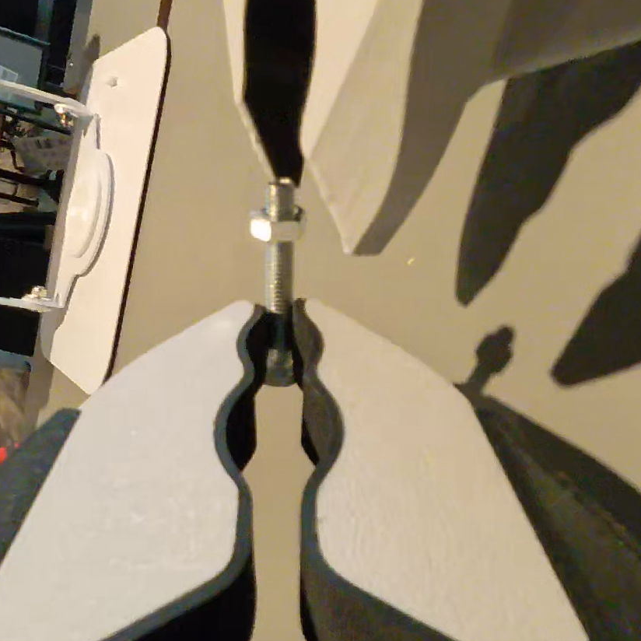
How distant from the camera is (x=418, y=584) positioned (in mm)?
70

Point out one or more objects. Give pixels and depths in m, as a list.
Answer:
- hex nut (276, 224): 0.119 m
- steel bolt (278, 273): 0.125 m

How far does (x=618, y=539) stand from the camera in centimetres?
7.8

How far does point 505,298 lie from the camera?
0.16m

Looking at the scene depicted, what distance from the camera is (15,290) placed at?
8.270ft

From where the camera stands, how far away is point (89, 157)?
0.44 m

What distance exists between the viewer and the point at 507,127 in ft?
0.57

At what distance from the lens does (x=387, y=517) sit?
0.08m

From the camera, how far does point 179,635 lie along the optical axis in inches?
2.51
